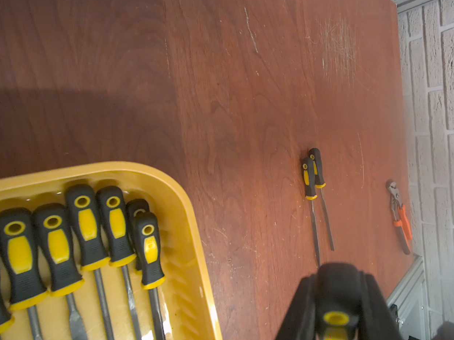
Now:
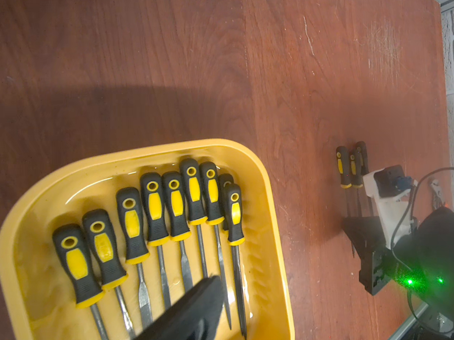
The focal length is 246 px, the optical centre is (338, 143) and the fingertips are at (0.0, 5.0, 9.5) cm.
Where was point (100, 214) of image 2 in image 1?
out of view
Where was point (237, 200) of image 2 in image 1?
[152, 232]
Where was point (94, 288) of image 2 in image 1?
out of view
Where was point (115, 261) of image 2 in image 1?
out of view
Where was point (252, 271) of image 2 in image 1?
[179, 314]
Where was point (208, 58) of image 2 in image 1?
[110, 52]
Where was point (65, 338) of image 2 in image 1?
out of view
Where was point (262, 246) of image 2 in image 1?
[188, 284]
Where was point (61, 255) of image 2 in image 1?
out of view
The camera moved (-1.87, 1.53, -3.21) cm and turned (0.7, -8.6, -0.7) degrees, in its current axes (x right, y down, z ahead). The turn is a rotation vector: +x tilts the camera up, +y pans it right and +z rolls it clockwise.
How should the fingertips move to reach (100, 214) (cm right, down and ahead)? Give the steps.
In image 1: out of view, so can't triangulate
Depth by eye: about 19.5 cm
Right of the camera: about -19.1 cm
Down from the camera: about 5.3 cm
From the fingertips = (right, down, depth) - fingertips = (-19.1, 5.3, 19.5) - (0.0, 5.0, 9.5) = (-19.1, 0.3, 10.0) cm
Between the fingers? no
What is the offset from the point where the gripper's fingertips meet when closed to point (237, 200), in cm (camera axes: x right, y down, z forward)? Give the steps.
In image 1: (152, 232)
Lens distortion: small
Without the rotation = (152, 232) rotated by (-0.7, 8.6, 0.7) degrees = (203, 225)
Disparity in x = 203 - 237 = -34 px
Pixels from centre = 203 - 338 = -135 px
Depth = (focal length * move right - pixels from centre * move ahead) / disparity = (246 * (-1.87) - (-135) * (-3.21)) / (-34) = (-460.02 - 433.35) / (-34) = -893.37 / (-34) = 26.3 cm
Right of the camera: about -10.8 cm
Down from the camera: about 5.7 cm
From the fingertips = (right, down, depth) - fingertips = (-10.8, 5.7, 26.3) - (0.0, 5.0, 9.5) = (-10.8, 0.7, 16.8) cm
Between the fingers? no
